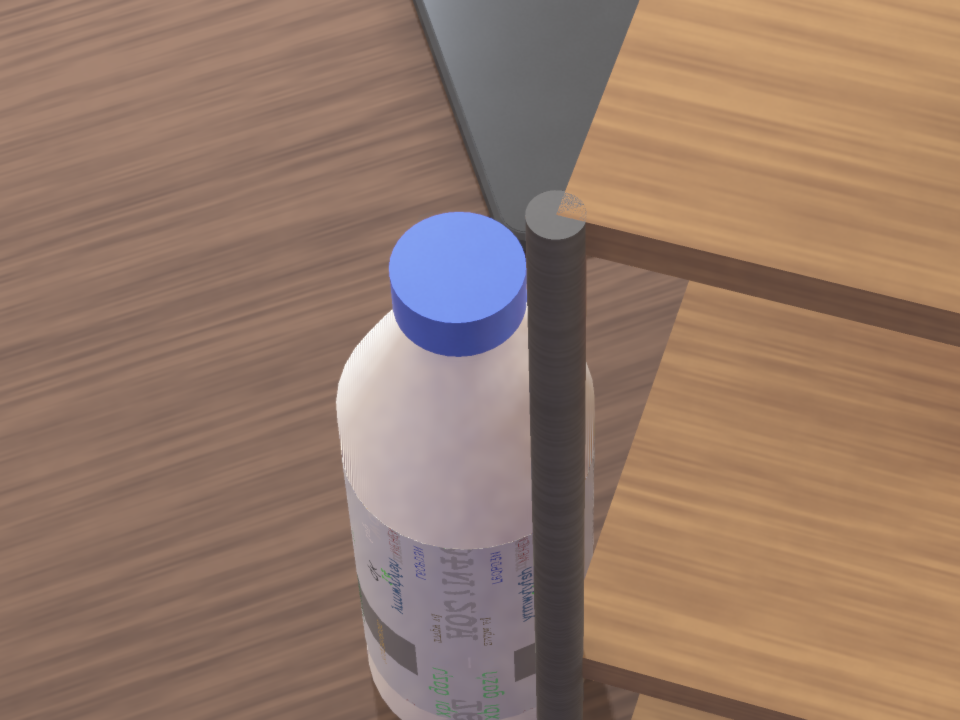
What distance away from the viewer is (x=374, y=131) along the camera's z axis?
0.85 meters

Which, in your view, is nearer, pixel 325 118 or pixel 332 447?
pixel 332 447

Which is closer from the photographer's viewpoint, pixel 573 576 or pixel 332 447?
pixel 573 576

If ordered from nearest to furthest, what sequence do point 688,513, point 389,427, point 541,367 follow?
point 541,367 < point 688,513 < point 389,427

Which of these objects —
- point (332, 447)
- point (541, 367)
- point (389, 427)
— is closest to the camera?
point (541, 367)

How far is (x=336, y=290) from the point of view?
0.81 m

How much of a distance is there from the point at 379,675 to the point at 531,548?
9.5 centimetres

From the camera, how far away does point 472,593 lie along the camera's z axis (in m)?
0.66

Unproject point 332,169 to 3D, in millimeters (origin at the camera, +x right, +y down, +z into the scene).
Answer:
(-45, -58, 838)

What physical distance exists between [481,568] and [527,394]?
0.172ft

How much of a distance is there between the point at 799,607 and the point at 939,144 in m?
0.15

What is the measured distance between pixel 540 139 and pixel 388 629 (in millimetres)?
198

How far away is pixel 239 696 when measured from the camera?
73.8 cm

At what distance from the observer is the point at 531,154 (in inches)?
32.62

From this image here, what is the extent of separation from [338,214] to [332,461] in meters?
0.09

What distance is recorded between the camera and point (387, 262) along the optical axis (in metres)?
0.82

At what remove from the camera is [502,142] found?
832mm

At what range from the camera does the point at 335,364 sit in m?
0.80

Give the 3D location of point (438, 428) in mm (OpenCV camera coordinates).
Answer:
(-9, 15, 617)

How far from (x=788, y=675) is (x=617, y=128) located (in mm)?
155

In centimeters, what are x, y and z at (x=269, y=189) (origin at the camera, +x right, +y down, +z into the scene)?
(-6.4, -5.2, 83.4)

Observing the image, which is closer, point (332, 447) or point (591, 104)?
point (332, 447)

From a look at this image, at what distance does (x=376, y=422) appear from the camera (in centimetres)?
62.7
